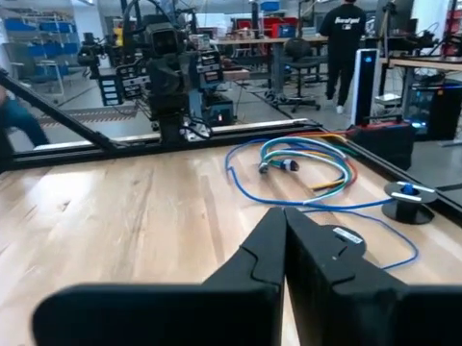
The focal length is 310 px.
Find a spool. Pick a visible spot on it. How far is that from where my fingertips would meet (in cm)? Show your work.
Where the fingertips would meet: pixel (285, 223), depth ≈ 10.9 cm
Spool: pixel (406, 210), depth ≈ 42.2 cm
Ahead = object depth − fingertip depth = 42.2 − 10.9 = 31.3 cm
Right of the fingertips ≈ 19.6 cm
Down from the fingertips ≈ 3.7 cm
Distance = √(ahead² + right² + down²) = √(31.3² + 19.6² + 3.7²) = 37.1 cm
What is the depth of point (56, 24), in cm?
401.2
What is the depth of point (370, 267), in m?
0.07
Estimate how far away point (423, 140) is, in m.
3.16
